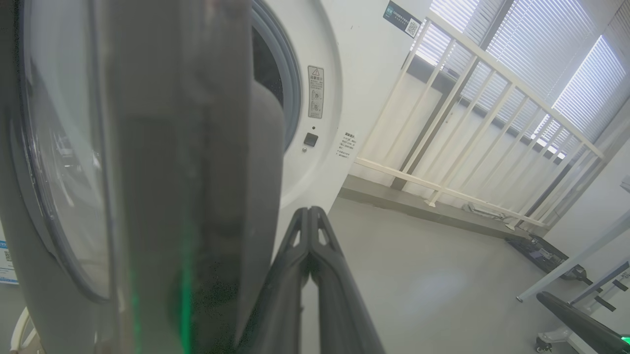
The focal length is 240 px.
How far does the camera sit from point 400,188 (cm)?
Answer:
roughly 169.8cm
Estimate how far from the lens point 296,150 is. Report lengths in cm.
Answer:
roughly 42.7cm
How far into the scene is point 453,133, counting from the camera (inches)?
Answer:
roughly 54.5in
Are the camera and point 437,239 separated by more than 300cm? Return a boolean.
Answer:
false
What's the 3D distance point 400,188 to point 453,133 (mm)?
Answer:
roughly 494mm
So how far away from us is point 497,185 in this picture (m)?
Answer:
roughly 1.645m
